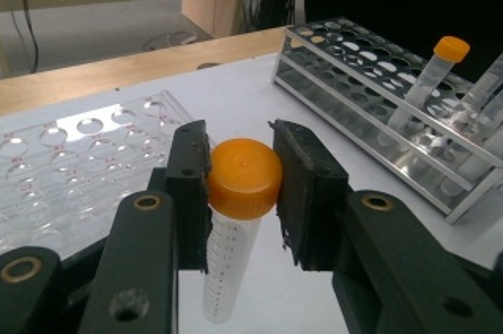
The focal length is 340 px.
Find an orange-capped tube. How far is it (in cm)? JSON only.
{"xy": [248, 196], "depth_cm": 8.6}
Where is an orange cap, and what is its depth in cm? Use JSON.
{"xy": [451, 48], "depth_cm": 25.8}
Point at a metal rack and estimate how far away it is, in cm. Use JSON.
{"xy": [346, 70], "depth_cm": 33.4}
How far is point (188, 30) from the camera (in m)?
2.11
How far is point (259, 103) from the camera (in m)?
0.40
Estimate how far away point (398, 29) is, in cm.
104.3
